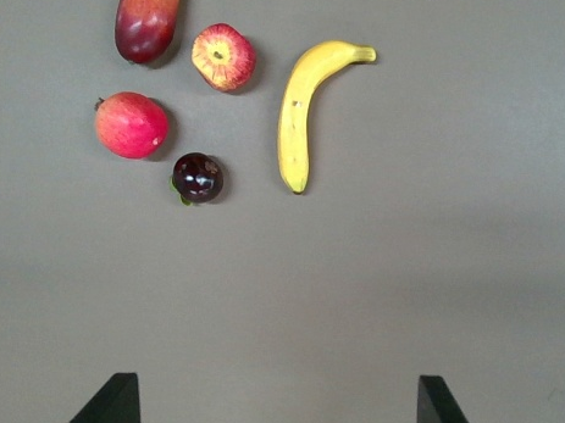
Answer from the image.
Wider than 100 mm? I mean the small dark maroon fruit at pixel (x=197, y=177). Answer yes or no.
Answer: No.
Depth reading at the small dark maroon fruit at pixel (x=197, y=177)? A rough figure will do.
Answer: About 552 mm.
How much is the distance from the round red fruit at pixel (x=132, y=124) to the red-yellow mango at pixel (x=147, y=11)? A rough figure will do.
Answer: About 127 mm.
